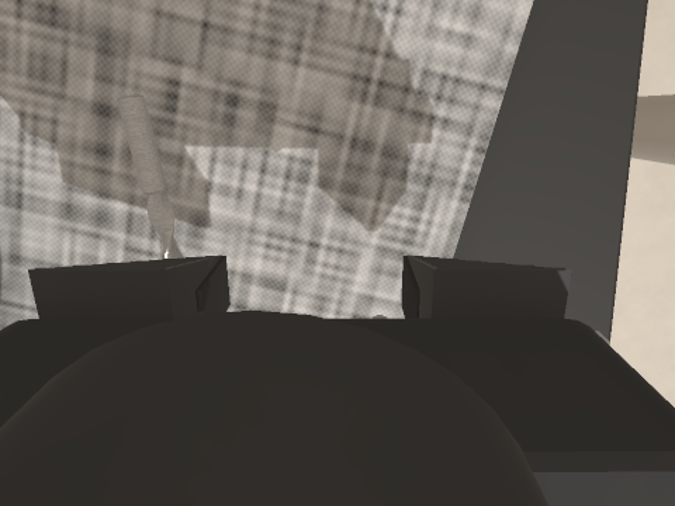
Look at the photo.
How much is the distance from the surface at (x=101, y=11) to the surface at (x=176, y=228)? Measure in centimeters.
Approx. 7.5 centimetres.
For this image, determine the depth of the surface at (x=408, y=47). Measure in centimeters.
Approx. 15.5 centimetres.
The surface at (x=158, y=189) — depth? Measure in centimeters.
Approx. 16.5 centimetres.
